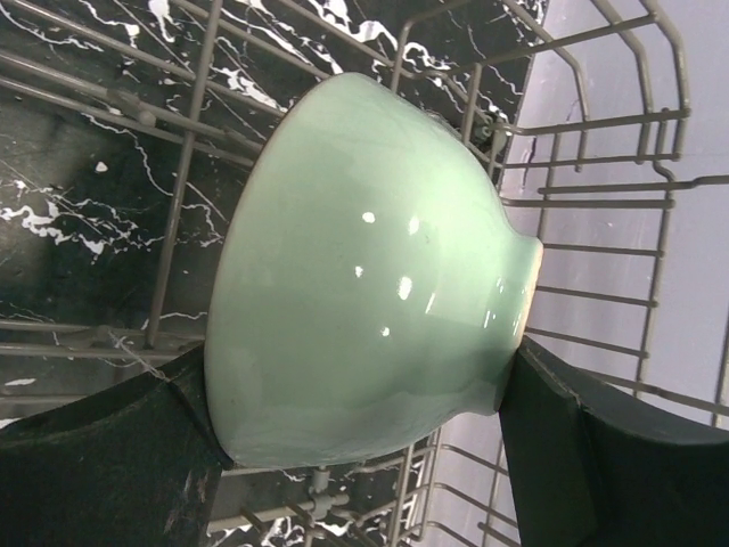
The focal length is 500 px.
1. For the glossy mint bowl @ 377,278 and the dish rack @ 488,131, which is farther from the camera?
The dish rack.
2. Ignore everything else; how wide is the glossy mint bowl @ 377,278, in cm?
~7.1cm.
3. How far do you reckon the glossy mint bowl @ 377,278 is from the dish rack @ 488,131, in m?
~0.345m.
